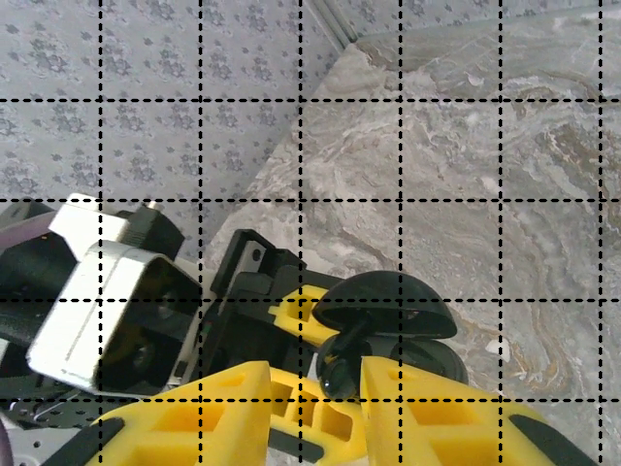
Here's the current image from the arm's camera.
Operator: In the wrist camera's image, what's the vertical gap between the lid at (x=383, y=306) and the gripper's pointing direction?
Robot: 0.003 meters up
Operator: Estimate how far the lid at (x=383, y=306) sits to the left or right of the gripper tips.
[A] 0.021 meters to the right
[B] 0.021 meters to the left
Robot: A
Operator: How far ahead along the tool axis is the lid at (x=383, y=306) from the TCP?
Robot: 0.024 meters
